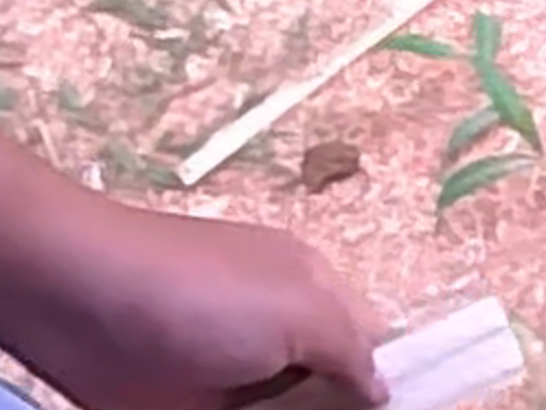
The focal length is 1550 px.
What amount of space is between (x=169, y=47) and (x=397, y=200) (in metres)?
0.339

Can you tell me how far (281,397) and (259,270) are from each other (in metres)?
0.069

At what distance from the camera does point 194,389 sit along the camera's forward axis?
0.527 metres

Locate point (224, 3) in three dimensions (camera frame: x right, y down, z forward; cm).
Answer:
(-5.4, -22.9, 177.5)

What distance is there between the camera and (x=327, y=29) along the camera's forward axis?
175.9 centimetres

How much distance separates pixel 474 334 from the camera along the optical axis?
58.0cm

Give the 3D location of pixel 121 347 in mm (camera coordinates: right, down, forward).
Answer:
(-48, 46, 507)

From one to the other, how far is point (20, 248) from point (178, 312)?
0.053 meters

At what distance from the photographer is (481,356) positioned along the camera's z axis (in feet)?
1.887

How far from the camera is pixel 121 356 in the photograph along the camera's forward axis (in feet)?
1.675

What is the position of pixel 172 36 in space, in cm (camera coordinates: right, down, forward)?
(-11.3, -19.1, 177.1)

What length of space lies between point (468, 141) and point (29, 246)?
1.176 metres

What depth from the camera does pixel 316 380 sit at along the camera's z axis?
56.5 centimetres

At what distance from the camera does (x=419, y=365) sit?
1.879 feet

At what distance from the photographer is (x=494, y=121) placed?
5.313ft

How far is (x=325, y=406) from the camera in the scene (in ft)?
1.853
